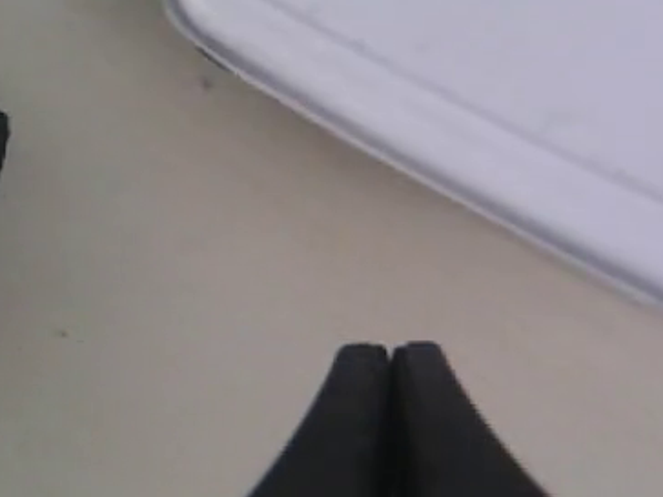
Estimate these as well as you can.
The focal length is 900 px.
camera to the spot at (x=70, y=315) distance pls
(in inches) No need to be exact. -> The depth is 11 in.
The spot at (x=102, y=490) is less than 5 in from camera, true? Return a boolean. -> False
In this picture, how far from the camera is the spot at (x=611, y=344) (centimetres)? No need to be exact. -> Its depth is about 22 cm.
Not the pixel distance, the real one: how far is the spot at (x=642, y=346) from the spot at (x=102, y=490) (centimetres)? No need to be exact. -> Approximately 15 cm.
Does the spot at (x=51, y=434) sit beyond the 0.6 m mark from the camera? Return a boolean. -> False
